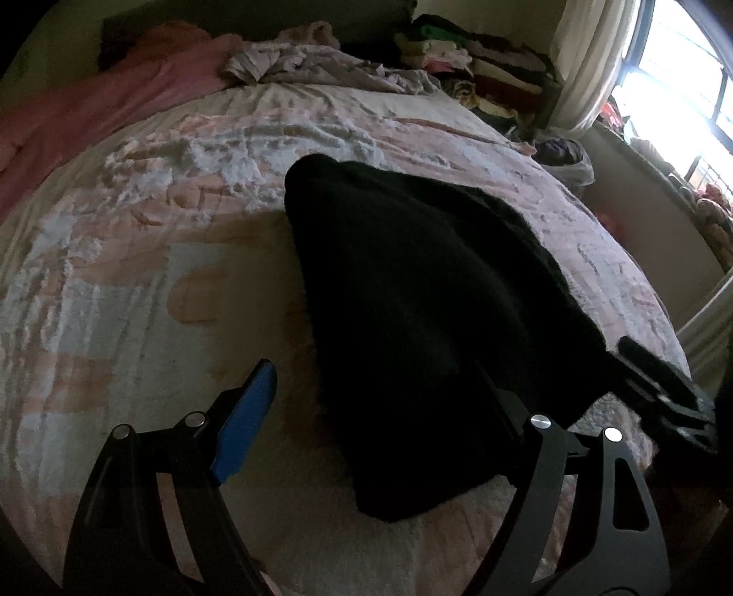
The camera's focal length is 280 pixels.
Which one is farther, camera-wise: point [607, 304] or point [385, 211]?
Point [607, 304].
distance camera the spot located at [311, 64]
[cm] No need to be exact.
67 cm.
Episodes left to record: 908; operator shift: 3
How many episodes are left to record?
908 episodes
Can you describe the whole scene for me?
A dark piece of cloth lies on a bed with a faded, patterned cover, with black gripper parts in the foreground. Behind it are a crumpled greyish cloth, a reddish cloth and a stack of folded fabrics. Light comes in from a window on the right, next to a pale curtain.
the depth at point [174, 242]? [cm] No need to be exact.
20 cm.
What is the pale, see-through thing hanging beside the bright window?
It looks like a light-coloured curtain.
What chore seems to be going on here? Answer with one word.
Folding
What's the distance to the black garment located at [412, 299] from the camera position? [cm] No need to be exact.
13 cm.
